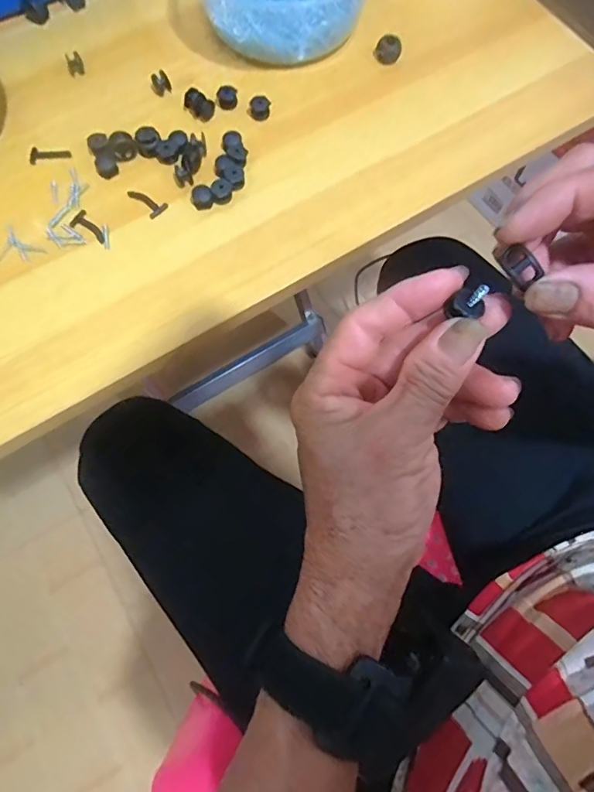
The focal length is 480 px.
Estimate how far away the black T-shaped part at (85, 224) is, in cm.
30.7
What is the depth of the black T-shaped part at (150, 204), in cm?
31.3
